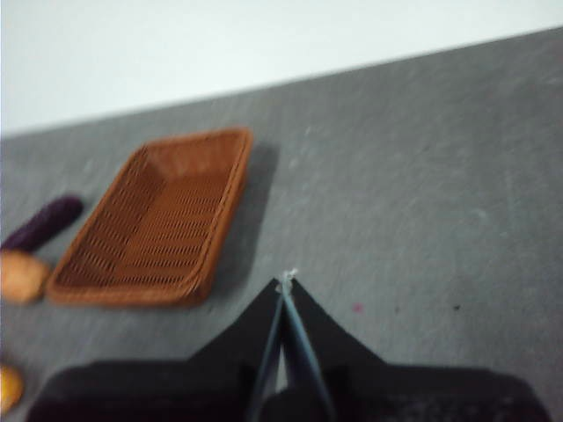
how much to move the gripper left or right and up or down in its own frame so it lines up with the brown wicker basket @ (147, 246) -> 18.4 cm left / 16.1 cm down
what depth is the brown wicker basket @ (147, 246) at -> roughly 52.1 cm
